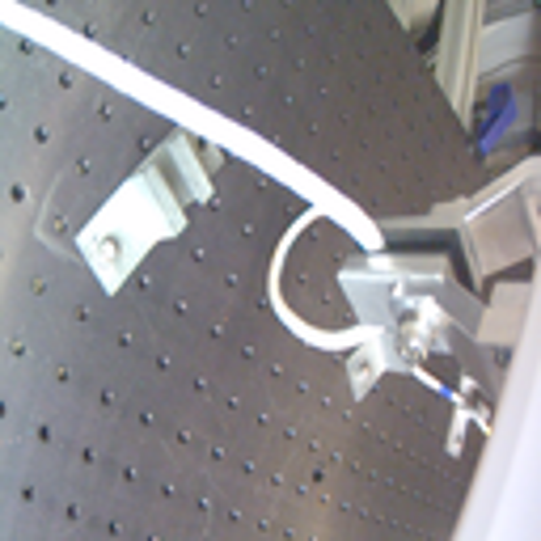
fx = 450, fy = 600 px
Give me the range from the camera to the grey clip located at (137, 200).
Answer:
Approximately 22.2 centimeters
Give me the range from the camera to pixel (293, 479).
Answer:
Approximately 29.0 centimeters
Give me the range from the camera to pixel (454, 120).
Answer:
Approximately 42.1 centimeters
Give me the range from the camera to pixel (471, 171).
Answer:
Approximately 43.9 centimeters
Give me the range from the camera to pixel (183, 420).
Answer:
Approximately 24.3 centimeters
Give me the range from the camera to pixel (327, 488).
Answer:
Approximately 30.9 centimeters
